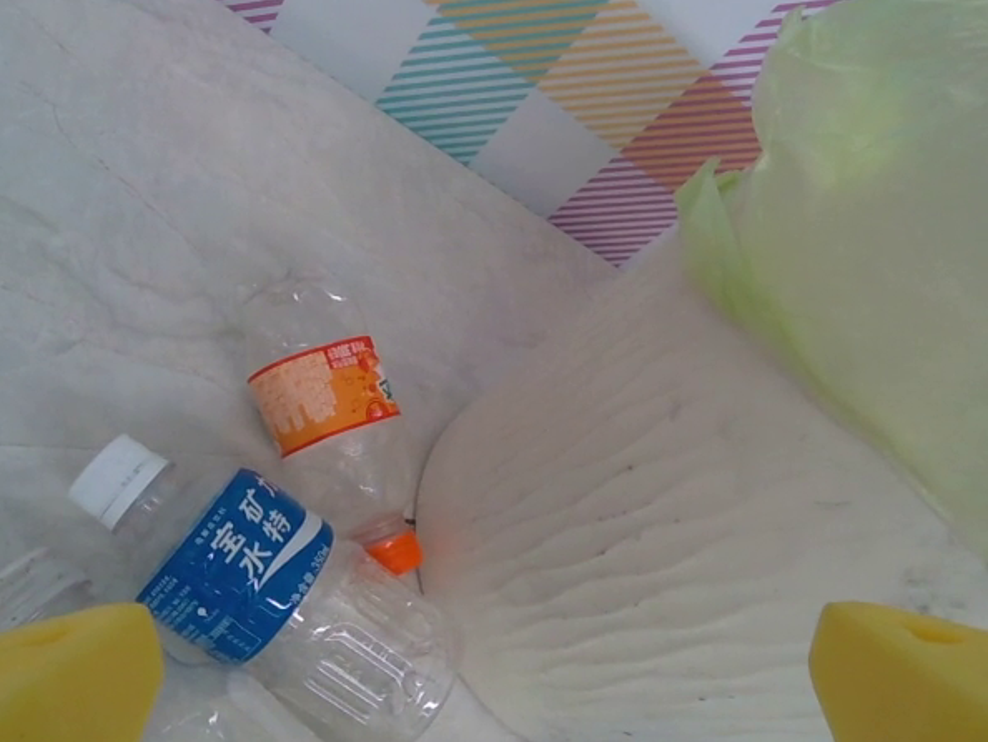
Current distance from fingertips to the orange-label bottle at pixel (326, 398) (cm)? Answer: 21.7 centimeters.
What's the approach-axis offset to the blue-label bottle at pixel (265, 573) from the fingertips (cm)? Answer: 11.2 centimeters.
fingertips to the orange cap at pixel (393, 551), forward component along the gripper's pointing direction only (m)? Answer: 0.171 meters.
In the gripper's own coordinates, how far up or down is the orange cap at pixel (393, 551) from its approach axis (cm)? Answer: 12.7 centimeters down.
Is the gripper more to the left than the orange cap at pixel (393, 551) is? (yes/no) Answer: No.
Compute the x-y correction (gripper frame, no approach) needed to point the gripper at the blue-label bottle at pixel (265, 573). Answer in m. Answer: 0.076 meters to the left, then 0.087 meters down.
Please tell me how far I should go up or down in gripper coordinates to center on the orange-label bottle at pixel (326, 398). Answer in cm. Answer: 6.0 centimeters down.
